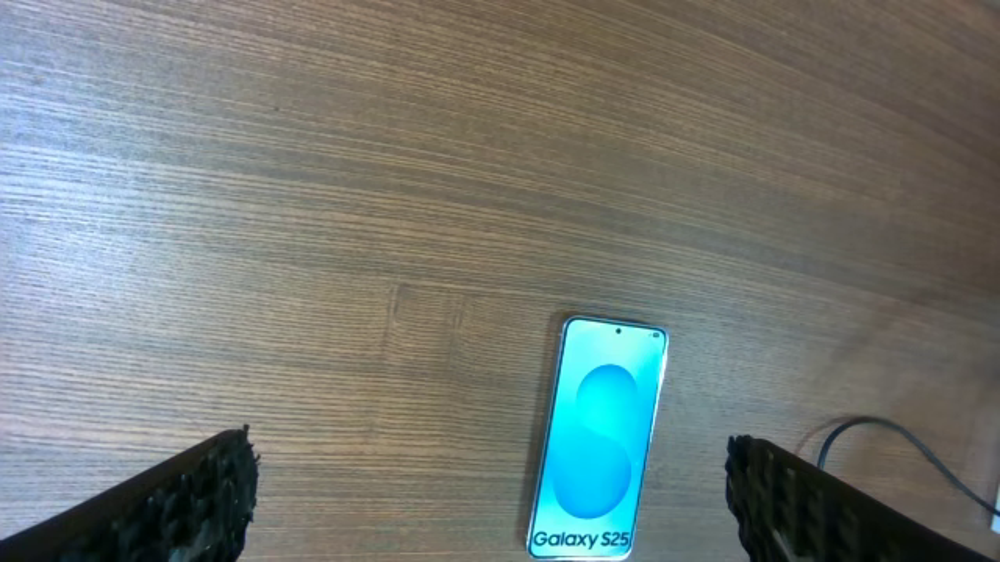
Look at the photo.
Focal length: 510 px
### Give the depth of the phone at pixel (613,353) relative to the camera. [cm] Number only.
30.3

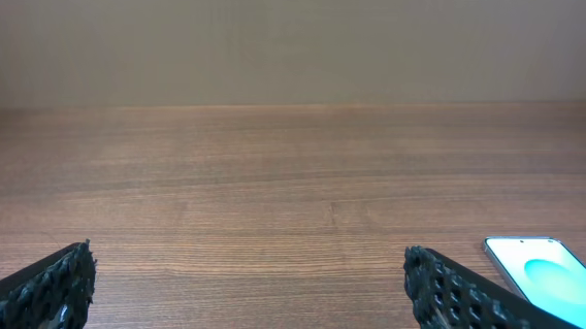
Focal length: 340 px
### Give the depth of the phone relative to the camera. [cm] Number only.
28.9

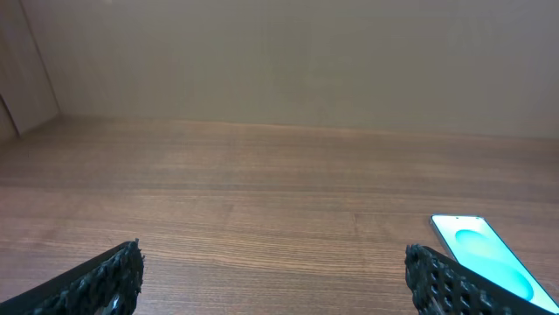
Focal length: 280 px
### Give the depth of the phone relative to the camera. [cm] Number only.
33.2

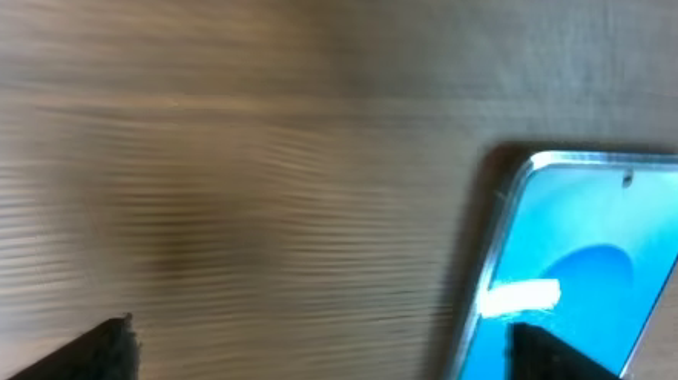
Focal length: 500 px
### Give the depth of the phone relative to the camera. [cm] Number only.
13.2

